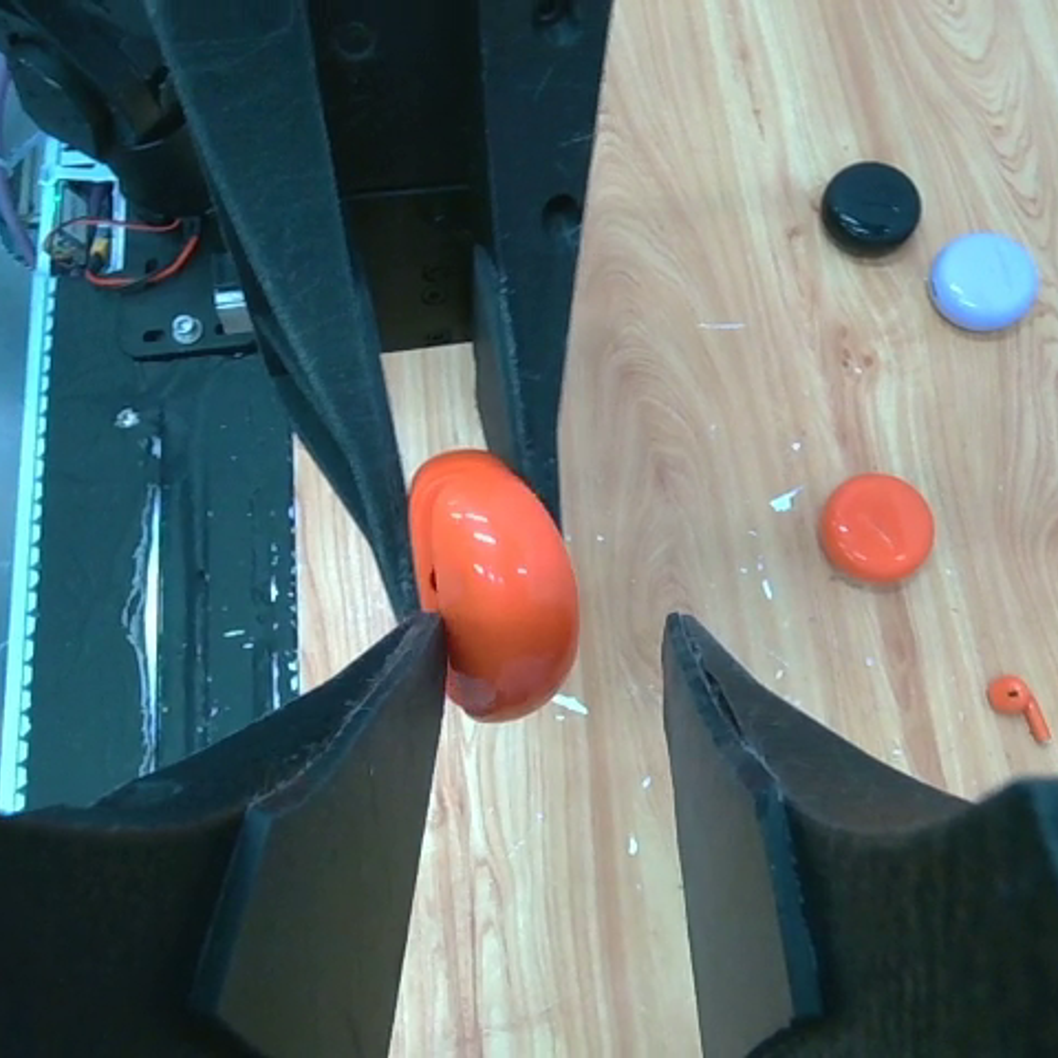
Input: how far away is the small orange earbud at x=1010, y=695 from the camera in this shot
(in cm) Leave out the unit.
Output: 36.6
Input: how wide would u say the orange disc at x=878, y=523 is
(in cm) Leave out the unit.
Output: 4.9
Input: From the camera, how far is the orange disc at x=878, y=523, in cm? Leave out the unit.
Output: 37.3
